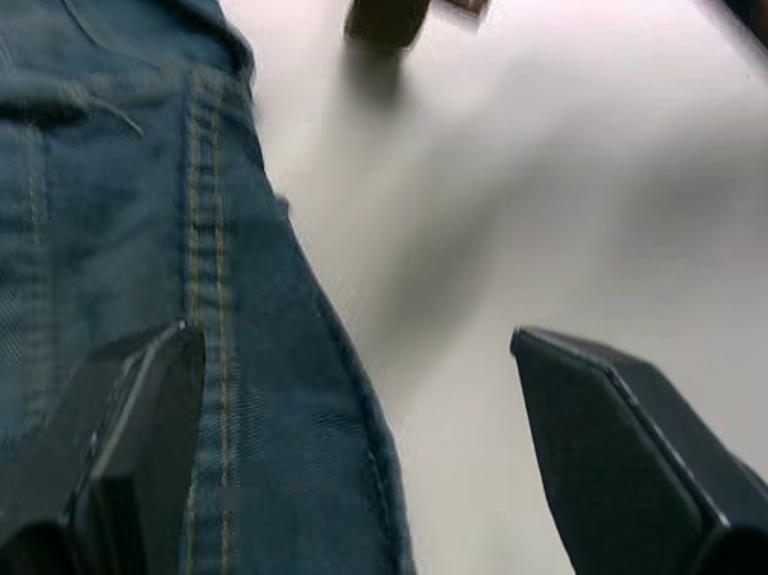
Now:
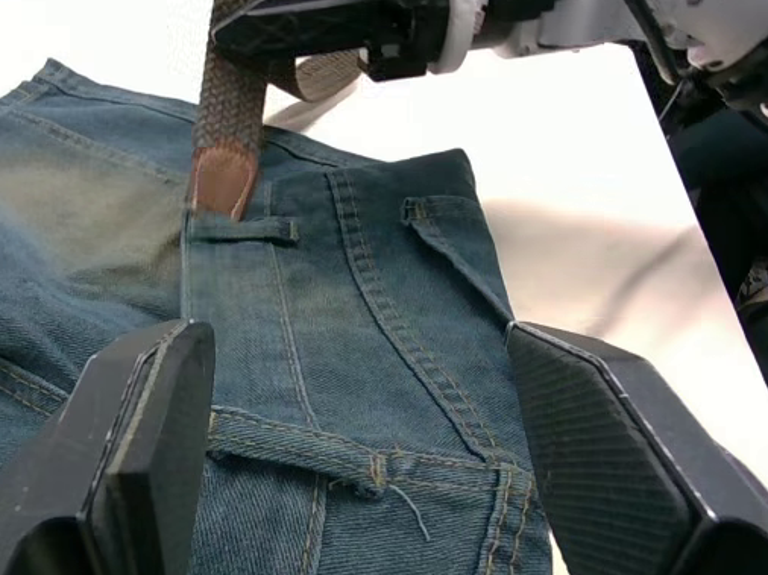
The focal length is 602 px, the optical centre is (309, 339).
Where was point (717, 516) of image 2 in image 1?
on the gripper
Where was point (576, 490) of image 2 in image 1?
on the gripper
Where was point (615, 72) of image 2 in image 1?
out of view
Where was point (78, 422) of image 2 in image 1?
on the gripper
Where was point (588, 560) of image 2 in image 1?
on the gripper
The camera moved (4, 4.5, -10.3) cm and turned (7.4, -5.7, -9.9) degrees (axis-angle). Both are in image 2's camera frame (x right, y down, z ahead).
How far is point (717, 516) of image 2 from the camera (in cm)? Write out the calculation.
Match in image 1: it moves with the camera, so can't triangulate
Estimated depth: about 5.4 cm
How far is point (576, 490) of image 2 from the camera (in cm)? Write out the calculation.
Match in image 1: it moves with the camera, so can't triangulate
Estimated depth: about 7.5 cm
